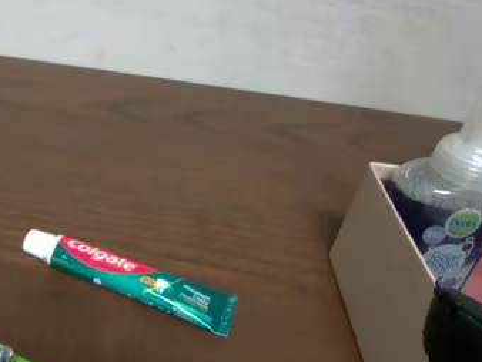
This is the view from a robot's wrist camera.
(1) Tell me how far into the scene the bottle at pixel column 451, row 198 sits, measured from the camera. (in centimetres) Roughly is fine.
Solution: 28
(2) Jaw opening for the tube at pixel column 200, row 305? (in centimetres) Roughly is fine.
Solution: 2
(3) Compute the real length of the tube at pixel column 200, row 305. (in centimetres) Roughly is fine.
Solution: 15
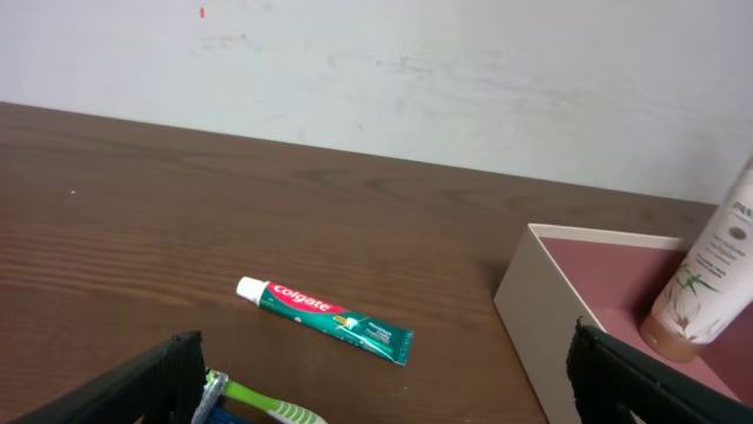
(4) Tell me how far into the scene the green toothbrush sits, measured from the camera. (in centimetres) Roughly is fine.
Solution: 24
